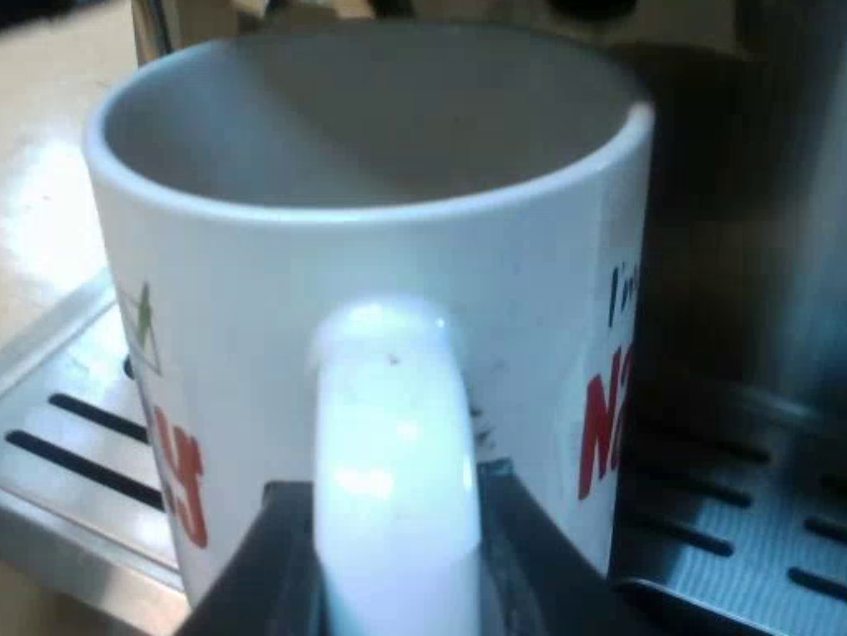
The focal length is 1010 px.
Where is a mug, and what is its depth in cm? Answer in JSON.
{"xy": [372, 225], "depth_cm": 12.1}
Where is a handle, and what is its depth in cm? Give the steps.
Pixel: (397, 517)
Opposite edges: (314, 499), (475, 497)
Apparent size = √((475 − 314)² + (499 − 497)²) = 161 px
Real size ≈ 1.6 cm
Distance from the camera = focal length × real size ÷ apparent size = 1010 × 1.6 ÷ 161 = 10.0 cm
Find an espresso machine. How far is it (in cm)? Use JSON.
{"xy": [753, 14], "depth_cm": 20.6}
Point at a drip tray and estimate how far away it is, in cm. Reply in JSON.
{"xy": [22, 533], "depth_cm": 24.8}
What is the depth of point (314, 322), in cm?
12.8
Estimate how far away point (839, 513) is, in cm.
24.0
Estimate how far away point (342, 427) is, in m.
0.106
